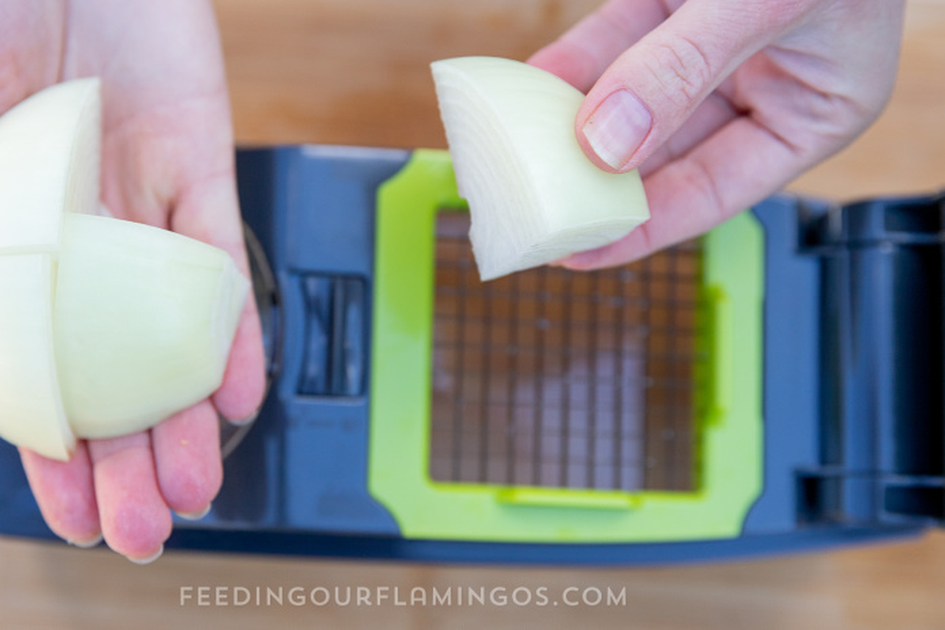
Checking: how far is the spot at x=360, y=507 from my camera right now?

24.0 cm

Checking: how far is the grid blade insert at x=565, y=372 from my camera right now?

28.4 cm

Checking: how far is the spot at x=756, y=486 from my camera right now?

24.9 cm

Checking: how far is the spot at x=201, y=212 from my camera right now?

22.9 cm

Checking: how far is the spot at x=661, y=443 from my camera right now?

28.3 cm

